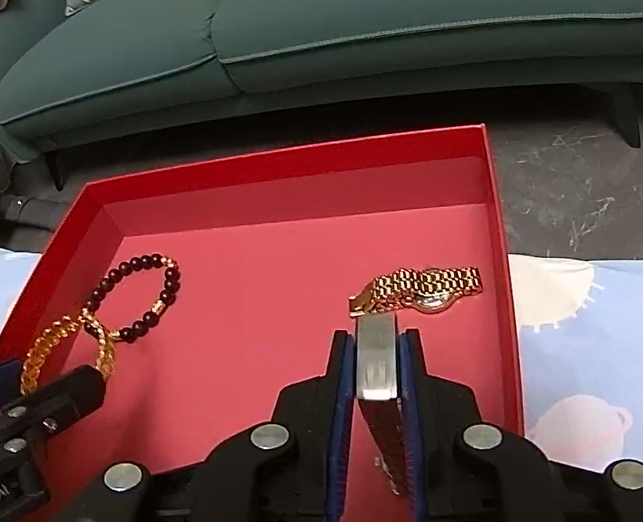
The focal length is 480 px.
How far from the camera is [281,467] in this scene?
0.246 ft

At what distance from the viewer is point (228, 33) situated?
2.269ft

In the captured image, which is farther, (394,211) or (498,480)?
(394,211)

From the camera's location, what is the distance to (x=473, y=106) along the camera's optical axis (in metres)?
0.919

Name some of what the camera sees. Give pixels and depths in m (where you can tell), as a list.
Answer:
- silver watch (376, 368): 0.105 m
- gold watch (422, 290): 0.207 m
- bead bracelet (143, 294)
- tray (500, 212)
- gold chain bracelet (69, 337)

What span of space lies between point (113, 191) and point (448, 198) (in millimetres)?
197

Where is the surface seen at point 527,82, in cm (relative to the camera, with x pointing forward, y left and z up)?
(63.8, -30.5, 26.5)

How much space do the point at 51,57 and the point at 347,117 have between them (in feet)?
2.261

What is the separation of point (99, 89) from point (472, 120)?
73.3cm

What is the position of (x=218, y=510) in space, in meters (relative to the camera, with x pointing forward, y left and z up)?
(0.061, 0.015, -0.035)

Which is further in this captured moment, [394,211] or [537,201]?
[537,201]

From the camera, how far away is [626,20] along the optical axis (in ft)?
1.611

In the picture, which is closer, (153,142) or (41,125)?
(41,125)

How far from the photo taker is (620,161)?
707 mm

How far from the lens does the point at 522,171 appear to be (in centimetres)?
76.7

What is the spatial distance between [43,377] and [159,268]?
0.096 metres

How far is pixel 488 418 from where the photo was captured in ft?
0.544

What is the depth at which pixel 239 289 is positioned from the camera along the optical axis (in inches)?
9.79
